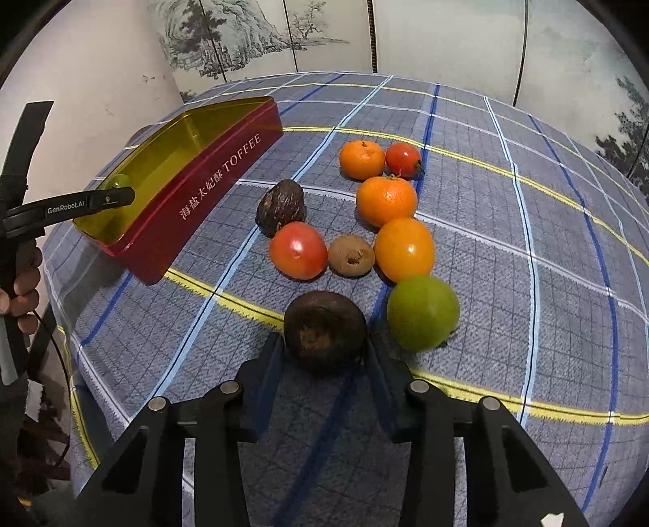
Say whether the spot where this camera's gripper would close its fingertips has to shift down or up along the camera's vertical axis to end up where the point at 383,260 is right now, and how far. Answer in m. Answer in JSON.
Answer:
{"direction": "up", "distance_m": 0.045}

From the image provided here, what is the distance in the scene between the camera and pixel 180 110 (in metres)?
0.483

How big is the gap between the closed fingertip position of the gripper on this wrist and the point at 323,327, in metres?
0.031

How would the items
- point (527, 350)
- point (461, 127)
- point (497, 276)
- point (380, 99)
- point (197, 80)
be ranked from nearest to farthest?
point (527, 350) → point (497, 276) → point (461, 127) → point (380, 99) → point (197, 80)

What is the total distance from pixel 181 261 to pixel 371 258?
0.147 metres

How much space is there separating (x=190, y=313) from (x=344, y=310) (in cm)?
11.0

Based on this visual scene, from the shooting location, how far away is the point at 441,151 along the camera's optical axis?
0.707 ft

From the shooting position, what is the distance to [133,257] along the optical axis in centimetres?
14.2

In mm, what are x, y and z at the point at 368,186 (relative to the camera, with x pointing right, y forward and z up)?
(29, 148, 56)

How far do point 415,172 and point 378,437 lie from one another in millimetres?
189

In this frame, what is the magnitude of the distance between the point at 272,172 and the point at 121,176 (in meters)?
0.165

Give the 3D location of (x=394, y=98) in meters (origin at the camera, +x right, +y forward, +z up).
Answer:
(0.114, 0.311, 0.281)

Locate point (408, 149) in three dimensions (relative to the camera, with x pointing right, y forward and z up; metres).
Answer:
(0.070, 0.176, 0.102)

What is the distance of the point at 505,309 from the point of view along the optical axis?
12.5 cm

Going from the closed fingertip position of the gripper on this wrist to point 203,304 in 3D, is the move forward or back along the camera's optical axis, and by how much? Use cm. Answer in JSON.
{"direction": "forward", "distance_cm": 2.5}

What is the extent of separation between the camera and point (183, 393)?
120mm

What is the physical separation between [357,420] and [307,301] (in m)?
0.064

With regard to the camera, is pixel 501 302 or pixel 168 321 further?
pixel 168 321

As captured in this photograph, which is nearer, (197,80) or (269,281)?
(269,281)

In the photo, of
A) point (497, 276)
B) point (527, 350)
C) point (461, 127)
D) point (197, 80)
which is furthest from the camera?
point (197, 80)

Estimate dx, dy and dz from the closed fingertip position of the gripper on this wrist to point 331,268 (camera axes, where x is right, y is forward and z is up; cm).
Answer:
(0.5, 2.4, 4.1)

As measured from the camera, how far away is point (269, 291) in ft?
0.499

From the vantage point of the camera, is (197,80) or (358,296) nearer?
(358,296)

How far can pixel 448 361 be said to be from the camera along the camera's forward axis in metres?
0.116

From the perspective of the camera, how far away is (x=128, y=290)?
17.0cm

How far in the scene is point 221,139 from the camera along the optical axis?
0.186 m

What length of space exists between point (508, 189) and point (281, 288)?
8.88 inches
